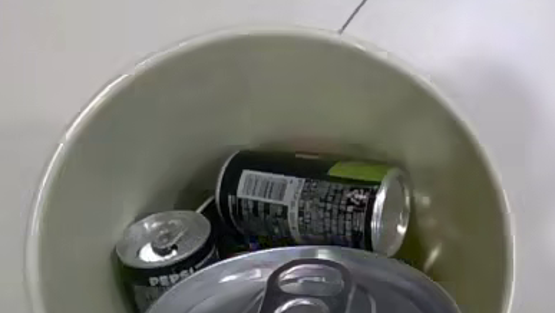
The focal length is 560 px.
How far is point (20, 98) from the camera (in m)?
0.495
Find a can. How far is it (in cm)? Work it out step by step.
Location: (268, 198)
Opposite edges: (217, 194), (409, 210)
Apparent size = √((409 − 217)² + (210 − 194)²) = 193 px
True size ≈ 10.6 cm
Distance from the camera = focal length × true size / apparent size = 560 × 10.6 / 193 = 30.8 cm
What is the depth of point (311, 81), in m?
0.295
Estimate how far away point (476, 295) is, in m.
0.268
